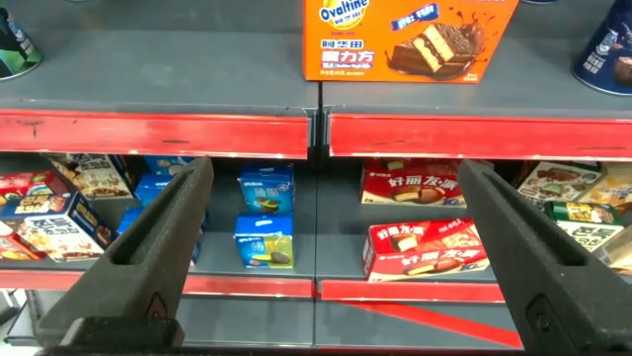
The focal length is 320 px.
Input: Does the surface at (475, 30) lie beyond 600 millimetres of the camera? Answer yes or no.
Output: no
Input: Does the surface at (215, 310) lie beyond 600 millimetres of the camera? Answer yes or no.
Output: yes
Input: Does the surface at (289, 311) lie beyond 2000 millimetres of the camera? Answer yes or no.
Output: no
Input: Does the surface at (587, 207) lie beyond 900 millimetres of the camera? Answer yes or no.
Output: no
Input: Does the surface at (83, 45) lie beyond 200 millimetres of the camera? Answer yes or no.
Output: yes
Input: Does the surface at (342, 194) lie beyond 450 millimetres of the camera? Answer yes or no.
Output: yes
